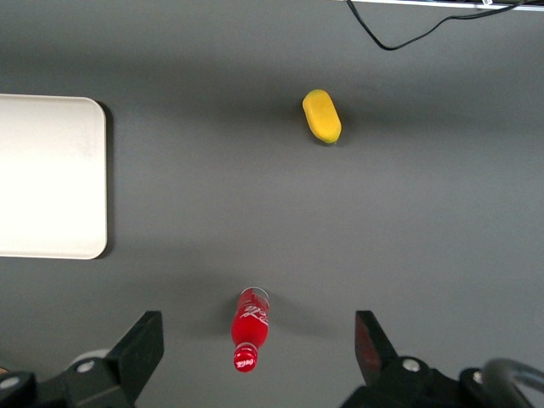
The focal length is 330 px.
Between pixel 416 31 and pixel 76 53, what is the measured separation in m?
0.561

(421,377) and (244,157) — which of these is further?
(244,157)

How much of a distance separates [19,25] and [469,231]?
0.823 m

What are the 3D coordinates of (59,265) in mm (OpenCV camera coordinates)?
(-371, 105, 557)

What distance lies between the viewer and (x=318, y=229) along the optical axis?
56.0cm

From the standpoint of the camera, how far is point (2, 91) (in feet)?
1.742

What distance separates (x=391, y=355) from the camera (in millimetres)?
105

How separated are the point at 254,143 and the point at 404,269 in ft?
1.110

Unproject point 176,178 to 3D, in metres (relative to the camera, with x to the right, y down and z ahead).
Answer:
(-0.167, -0.044, 0.549)

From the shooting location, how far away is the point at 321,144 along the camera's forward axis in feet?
1.800

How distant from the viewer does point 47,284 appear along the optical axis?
560mm

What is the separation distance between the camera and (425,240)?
0.566 meters

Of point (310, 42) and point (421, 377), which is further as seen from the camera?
point (310, 42)

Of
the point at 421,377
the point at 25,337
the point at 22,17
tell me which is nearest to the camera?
the point at 421,377

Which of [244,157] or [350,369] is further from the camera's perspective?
[350,369]

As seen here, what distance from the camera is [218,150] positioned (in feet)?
1.792

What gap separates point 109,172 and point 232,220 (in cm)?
22.1

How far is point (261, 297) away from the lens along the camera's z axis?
1.788 feet

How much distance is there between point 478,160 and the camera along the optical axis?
556mm

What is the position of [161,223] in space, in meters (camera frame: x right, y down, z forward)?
(-0.193, 0.033, 0.554)

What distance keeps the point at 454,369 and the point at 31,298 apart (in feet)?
2.487

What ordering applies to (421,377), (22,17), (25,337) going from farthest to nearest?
(25,337), (22,17), (421,377)

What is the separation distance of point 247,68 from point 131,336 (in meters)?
0.499
